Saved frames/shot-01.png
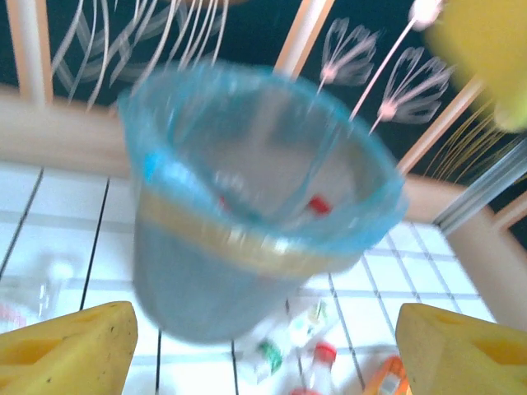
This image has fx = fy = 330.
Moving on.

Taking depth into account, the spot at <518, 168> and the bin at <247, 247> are 794 millimetres apart.
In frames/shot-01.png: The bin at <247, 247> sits 224 millimetres from the camera.
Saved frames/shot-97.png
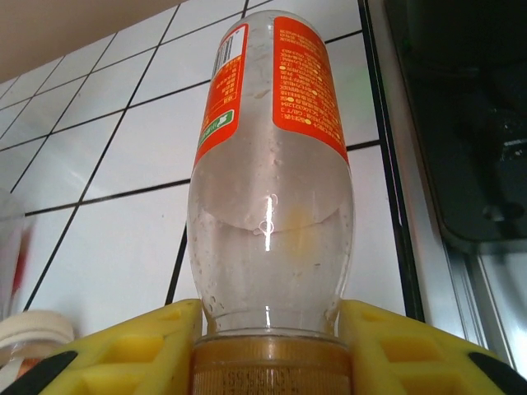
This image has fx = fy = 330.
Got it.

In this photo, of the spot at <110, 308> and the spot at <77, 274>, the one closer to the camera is the spot at <110, 308>.
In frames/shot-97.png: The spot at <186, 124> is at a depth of 227 millimetres.
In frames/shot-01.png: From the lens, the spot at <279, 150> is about 452 millimetres away.
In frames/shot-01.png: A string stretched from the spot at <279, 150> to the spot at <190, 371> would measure 312 millimetres.
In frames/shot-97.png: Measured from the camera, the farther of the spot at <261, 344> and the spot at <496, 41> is the spot at <496, 41>.
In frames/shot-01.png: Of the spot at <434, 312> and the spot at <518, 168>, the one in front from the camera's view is the spot at <434, 312>.
